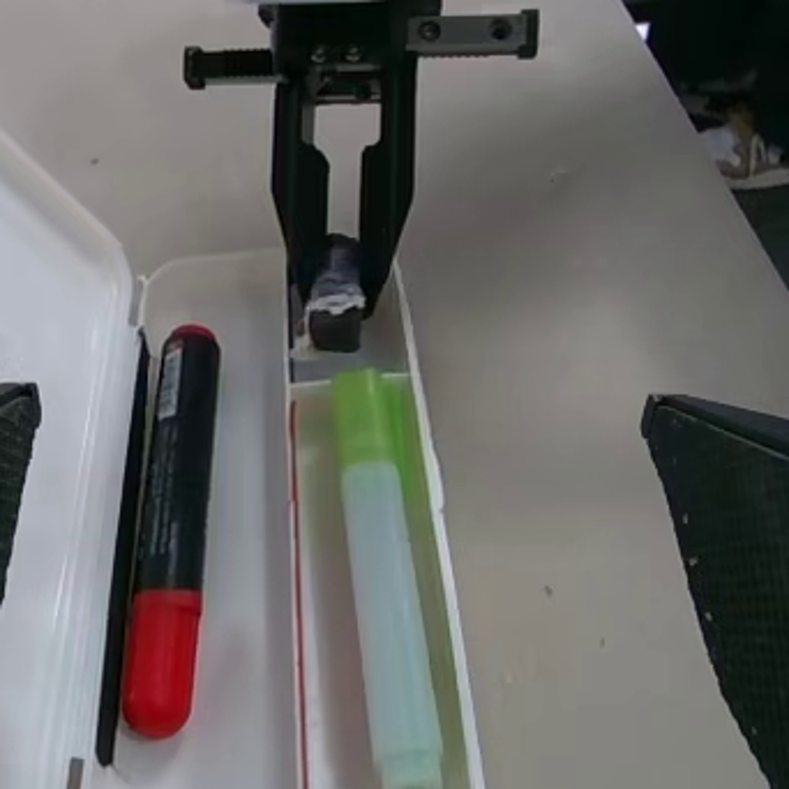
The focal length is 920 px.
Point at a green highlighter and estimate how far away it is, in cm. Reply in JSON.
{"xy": [370, 416], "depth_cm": 25.7}
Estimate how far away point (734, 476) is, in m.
0.08
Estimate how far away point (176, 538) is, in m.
0.24
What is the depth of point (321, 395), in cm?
27.6
